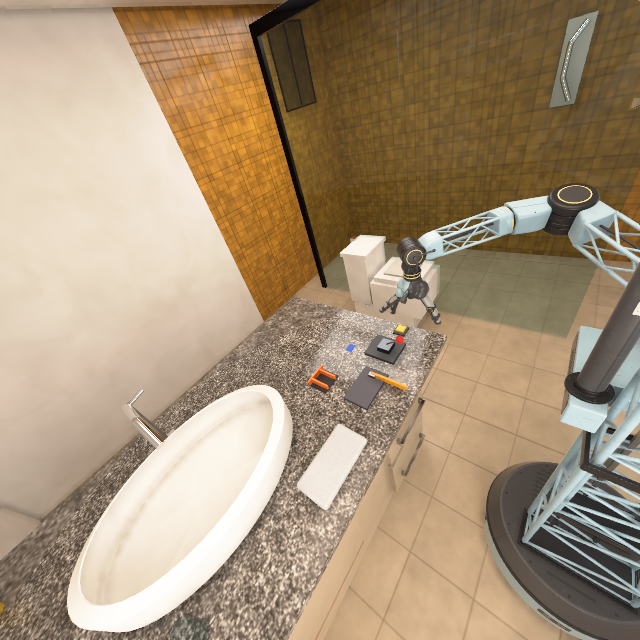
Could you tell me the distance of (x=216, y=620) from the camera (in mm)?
780

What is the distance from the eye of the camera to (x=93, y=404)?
2.16 m

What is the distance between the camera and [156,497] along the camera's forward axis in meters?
1.09

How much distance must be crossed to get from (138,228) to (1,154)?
726 mm

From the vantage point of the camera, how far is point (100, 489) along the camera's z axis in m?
1.18

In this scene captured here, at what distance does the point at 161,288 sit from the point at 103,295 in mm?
404

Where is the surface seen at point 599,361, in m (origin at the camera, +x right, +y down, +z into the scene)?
(0.598, 0.089, 0.591)

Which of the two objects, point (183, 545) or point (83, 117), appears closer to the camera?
point (183, 545)

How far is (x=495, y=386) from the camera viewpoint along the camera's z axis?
6.592ft

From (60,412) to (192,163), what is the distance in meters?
2.16

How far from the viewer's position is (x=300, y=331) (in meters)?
1.67

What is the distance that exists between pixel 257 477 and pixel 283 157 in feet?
10.12

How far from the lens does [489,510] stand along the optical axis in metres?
1.31

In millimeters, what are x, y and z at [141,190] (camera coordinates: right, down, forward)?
(-1336, -969, 2068)

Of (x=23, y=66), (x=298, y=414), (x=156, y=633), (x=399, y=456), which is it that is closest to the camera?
(x=156, y=633)

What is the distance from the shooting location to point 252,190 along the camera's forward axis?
2.79m

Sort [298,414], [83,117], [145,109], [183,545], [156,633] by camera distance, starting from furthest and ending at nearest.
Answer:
1. [145,109]
2. [83,117]
3. [298,414]
4. [183,545]
5. [156,633]

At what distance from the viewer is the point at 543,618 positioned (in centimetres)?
117.5

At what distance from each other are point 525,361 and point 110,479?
266.4cm

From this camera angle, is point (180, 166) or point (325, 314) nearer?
point (325, 314)

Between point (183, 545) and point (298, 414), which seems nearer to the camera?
point (183, 545)

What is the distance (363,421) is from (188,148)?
8.090 feet

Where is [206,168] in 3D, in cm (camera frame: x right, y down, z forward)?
(-98.3, -131.2, 239.3)
